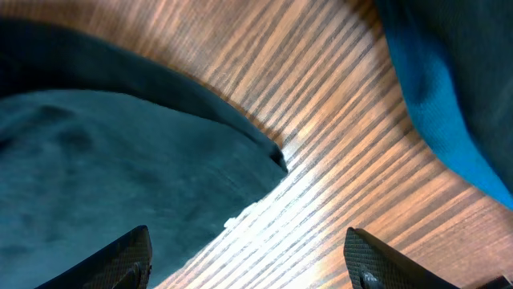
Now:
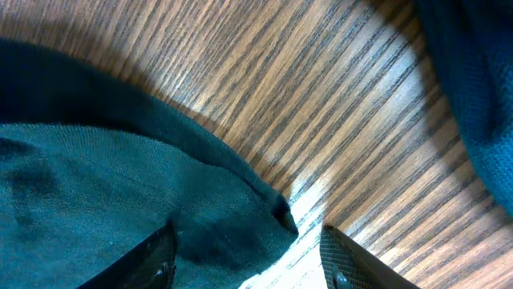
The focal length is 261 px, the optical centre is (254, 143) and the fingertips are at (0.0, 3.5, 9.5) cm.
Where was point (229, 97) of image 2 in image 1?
[231, 68]
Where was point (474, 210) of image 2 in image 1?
[411, 151]
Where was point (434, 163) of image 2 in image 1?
[384, 117]
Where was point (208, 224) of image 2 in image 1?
[213, 170]
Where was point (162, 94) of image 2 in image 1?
[177, 66]
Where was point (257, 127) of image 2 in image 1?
[253, 92]
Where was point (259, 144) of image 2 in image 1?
[255, 105]
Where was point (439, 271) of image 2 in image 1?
[385, 197]
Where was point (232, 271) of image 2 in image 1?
[235, 202]
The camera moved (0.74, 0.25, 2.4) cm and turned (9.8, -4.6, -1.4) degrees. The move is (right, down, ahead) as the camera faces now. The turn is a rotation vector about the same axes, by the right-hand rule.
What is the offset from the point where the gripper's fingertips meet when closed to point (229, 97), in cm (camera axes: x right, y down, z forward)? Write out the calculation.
Match in image 1: (231, 68)
Lens distortion: small
With the camera's turn undone = (231, 68) rotated by (-9.8, 4.6, 1.4) degrees = (254, 114)
Disparity in x = 254 - 229 = 25 px
Pixels from centre = 254 - 254 = 0 px
Depth = (focal length * move right - pixels from centre * move ahead) / disparity = (261 * 0.74 - 0 * 2.4) / 25 = (193.14 - 0) / 25 = 193.14 / 25 = 7.7 cm
Right of the camera = (x - centre x) * depth / focal length = (229 - 254) * 7.7 / 261 = -0.7 cm
Down from the camera = (y - centre y) * depth / focal length = (97 - 143) * 7.7 / 261 = -1.4 cm
Offset = (right, down, depth) - fingertips = (-0.7, -1.4, 7.7) - (0.0, 3.5, 9.5) = (-0.7, -4.9, -1.8) cm
Would the fingertips close on that exact spot? no
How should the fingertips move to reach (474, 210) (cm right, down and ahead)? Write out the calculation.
Match in image 1: (411, 151)
Lens distortion: small
With the camera's turn undone = (411, 151) rotated by (-9.8, 4.6, 1.4) degrees = (444, 203)
Disparity in x = 444 - 474 = -30 px
Pixels from centre = 444 - 254 = 190 px
Depth = (focal length * move right - pixels from centre * move ahead) / disparity = (261 * 0.74 - 190 * 2.4) / (-30) = (193.14 - 456) / (-30) = -262.86 / (-30) = 8.8 cm
Right of the camera = (x - centre x) * depth / focal length = (474 - 254) * 8.8 / 261 = 7.4 cm
Down from the camera = (y - centre y) * depth / focal length = (210 - 143) * 8.8 / 261 = 2.3 cm
Offset = (right, down, depth) - fingertips = (7.4, 2.3, 8.8) - (0.0, 3.5, 9.5) = (7.4, -1.2, -0.7) cm
Would the fingertips close on that exact spot? no
